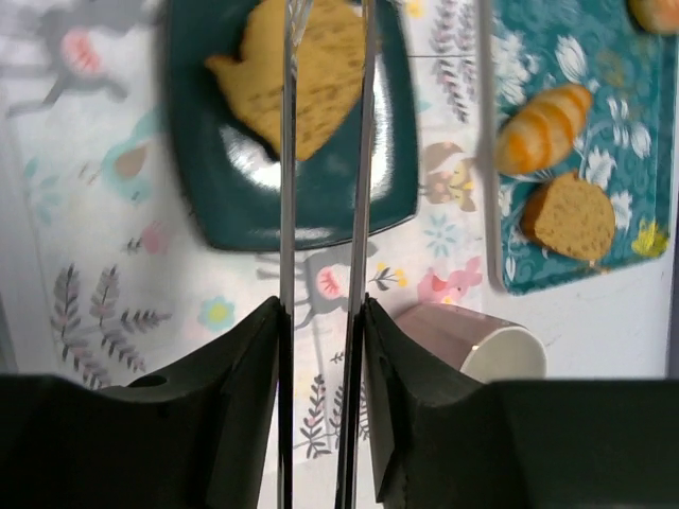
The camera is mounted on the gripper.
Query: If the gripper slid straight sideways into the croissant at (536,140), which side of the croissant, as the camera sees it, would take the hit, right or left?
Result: left
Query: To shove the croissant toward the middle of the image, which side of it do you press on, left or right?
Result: right
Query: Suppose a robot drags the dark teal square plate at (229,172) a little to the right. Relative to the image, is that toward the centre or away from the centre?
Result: toward the centre
